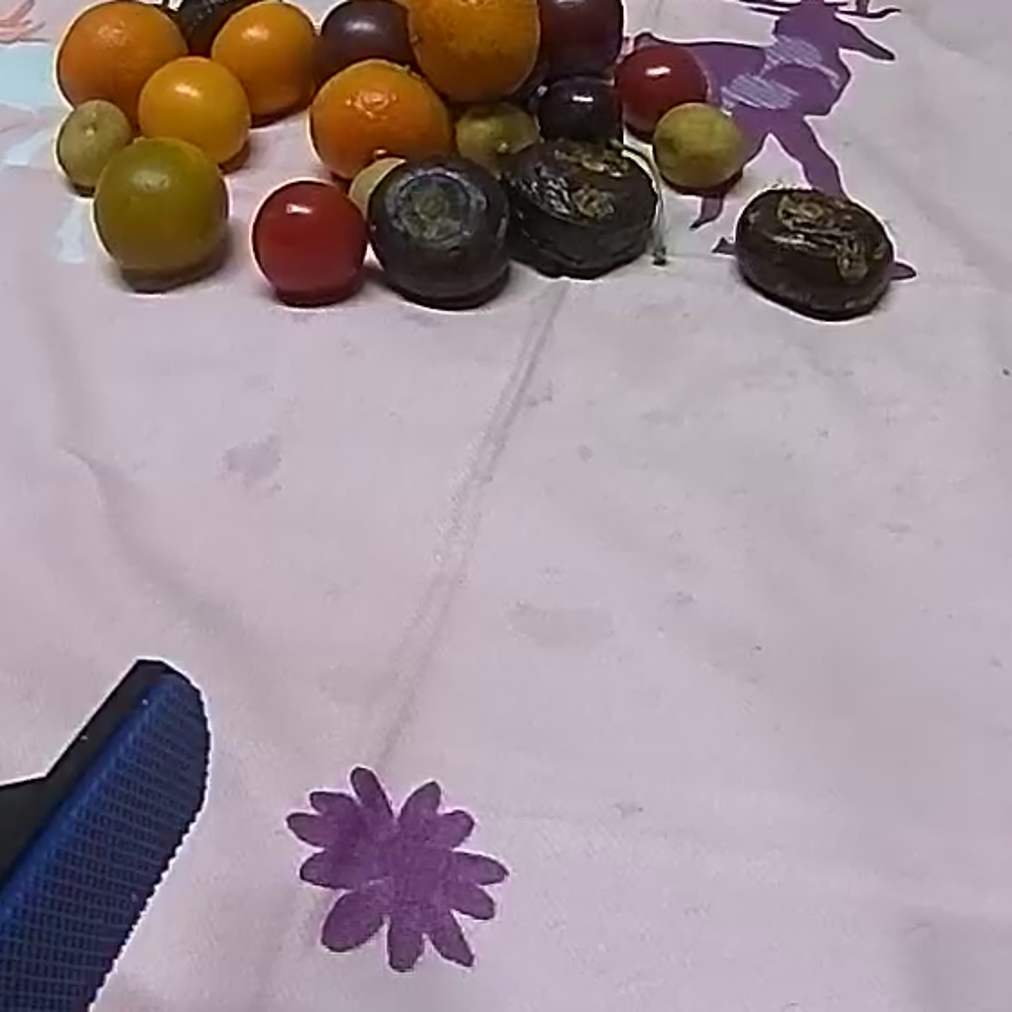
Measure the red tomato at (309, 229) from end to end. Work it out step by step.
Physical size: about 3.0 cm
Opposite edges: (309, 181), (309, 302)
Apparent size = 302 - 181 = 121 px
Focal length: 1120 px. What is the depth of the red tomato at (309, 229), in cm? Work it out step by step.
Distance = focal length * physical size / apparent size = 1120 * 3.0 / 121 = 27.8 cm
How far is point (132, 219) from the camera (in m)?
0.266
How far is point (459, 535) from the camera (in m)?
0.221
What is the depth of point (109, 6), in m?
0.324
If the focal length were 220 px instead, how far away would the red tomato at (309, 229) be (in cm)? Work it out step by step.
Distance = focal length * physical size / apparent size = 220 * 3.0 / 121 = 5.5 cm
